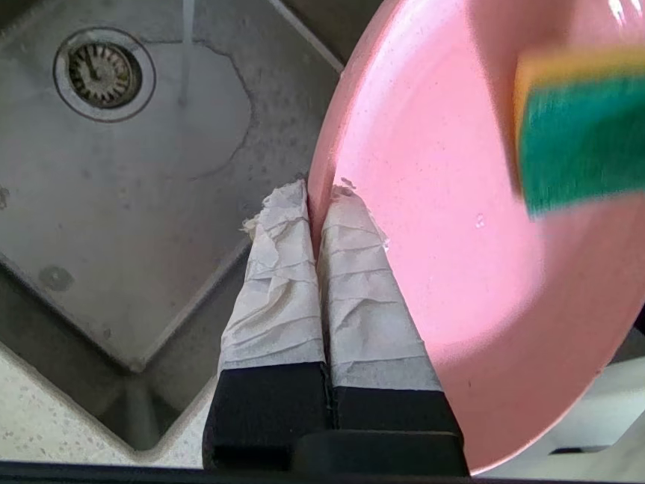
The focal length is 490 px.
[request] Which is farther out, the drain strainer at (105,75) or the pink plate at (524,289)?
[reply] drain strainer
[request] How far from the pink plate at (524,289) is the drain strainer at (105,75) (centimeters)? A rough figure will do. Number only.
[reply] 53
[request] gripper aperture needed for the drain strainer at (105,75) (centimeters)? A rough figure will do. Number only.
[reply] 12
